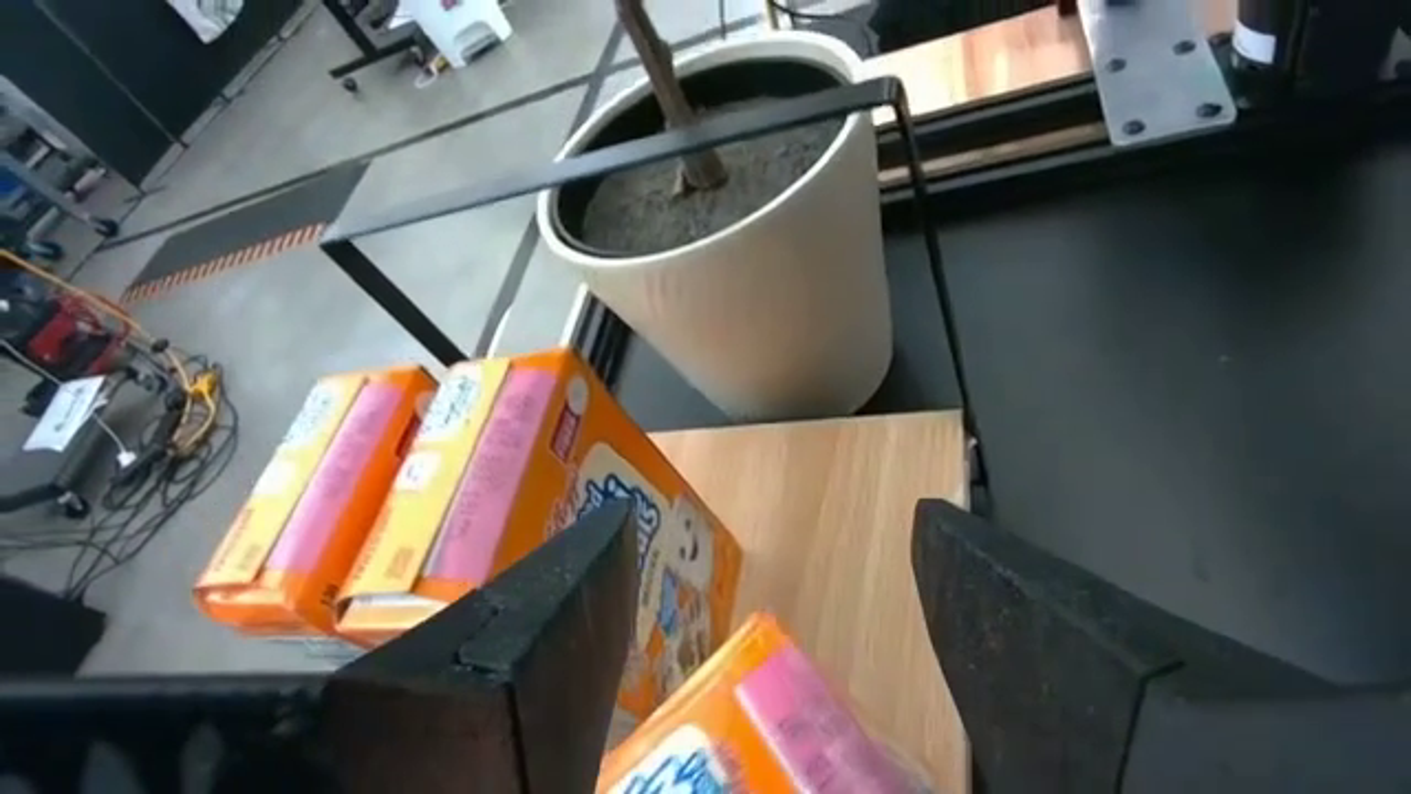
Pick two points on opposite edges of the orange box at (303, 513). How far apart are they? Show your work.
Actual span ≈ 7.2 cm
Edges: (254, 633), (362, 373)
Span in pixels = √((362 − 254)² + (633 − 373)²) = 282 px
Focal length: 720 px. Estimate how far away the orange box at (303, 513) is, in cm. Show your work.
Depth = focal length × actual span ÷ span in pixels = 720 × 7.2 ÷ 282 = 18.4 cm
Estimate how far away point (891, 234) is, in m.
0.392
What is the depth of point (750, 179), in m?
0.266
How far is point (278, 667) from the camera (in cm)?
159.5
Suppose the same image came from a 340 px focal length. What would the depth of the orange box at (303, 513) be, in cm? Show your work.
Depth = focal length × actual span ÷ span in pixels = 340 × 7.2 ÷ 282 = 8.7 cm
